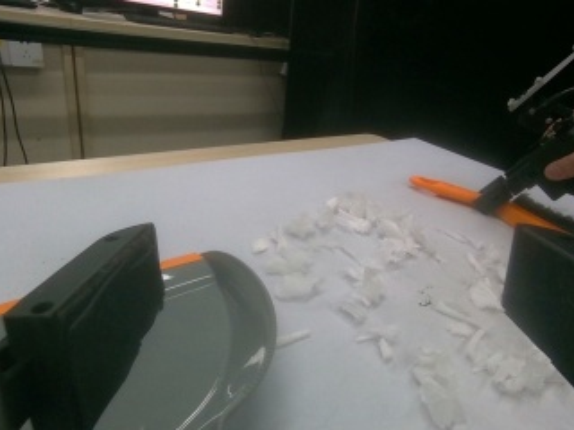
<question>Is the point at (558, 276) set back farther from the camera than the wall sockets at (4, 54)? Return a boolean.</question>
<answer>false</answer>
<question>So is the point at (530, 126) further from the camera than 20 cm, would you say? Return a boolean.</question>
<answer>true</answer>
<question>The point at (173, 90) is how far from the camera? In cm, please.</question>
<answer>Close to 152.6 cm.</answer>
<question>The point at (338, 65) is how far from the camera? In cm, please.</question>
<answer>The camera is 148.3 cm from the point at (338, 65).</answer>
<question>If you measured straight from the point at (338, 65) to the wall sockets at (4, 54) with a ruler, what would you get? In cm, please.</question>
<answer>It comes to 107.6 cm.</answer>
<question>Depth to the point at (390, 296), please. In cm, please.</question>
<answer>The depth is 28.5 cm.</answer>
